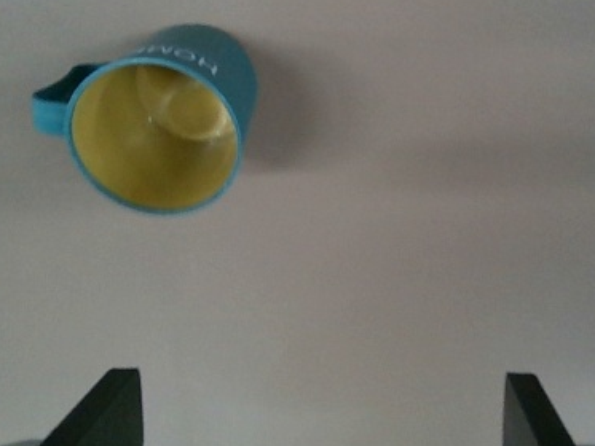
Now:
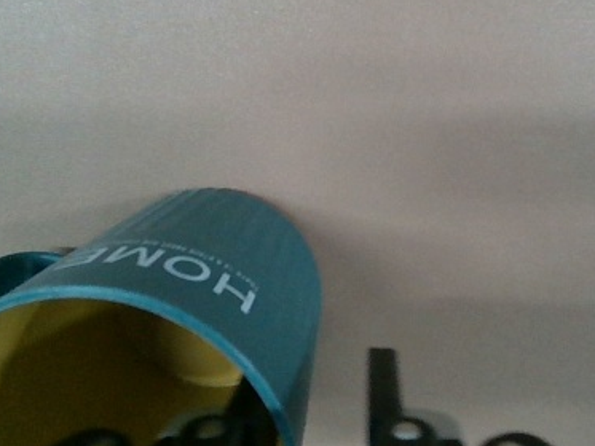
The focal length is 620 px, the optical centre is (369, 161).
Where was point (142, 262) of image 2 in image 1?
[164, 51]
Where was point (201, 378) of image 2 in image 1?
[191, 134]
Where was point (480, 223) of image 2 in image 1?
[345, 41]
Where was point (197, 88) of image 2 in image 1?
out of view
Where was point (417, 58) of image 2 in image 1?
out of view
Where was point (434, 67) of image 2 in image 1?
out of view
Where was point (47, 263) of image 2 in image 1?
[101, 70]
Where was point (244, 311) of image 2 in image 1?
[212, 73]
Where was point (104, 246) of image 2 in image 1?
[143, 48]
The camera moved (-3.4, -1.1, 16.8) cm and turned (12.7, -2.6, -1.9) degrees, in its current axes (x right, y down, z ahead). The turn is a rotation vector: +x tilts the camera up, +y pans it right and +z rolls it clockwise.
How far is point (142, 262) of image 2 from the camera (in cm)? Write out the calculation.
Match in image 1: (164, 51)
Lens distortion: small
Without the rotation = (164, 51) rotated by (-12.7, 2.6, 1.9) degrees = (199, 184)
Disparity in y = 184 - 262 = -78 px
Pixels from centre = 184 - 161 = 23 px
Depth = (focal length * move down - pixels from centre * move ahead) / disparity = (620 * (-1.1) - 23 * 16.8) / (-78) = (-682 - 386.4) / (-78) = -1068.4 / (-78) = 13.7 cm
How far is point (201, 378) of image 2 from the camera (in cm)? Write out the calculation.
Match in image 1: (191, 134)
Lens distortion: small
Without the rotation = (191, 134) rotated by (-12.7, 2.6, 1.9) degrees = (218, 267)
Disparity in y = 267 - 378 = -111 px
Pixels from centre = 267 - 161 = 106 px
Depth = (focal length * move down - pixels from centre * move ahead) / disparity = (620 * (-1.1) - 106 * 16.8) / (-111) = (-682 - 1780.8) / (-111) = -2462.8 / (-111) = 22.2 cm
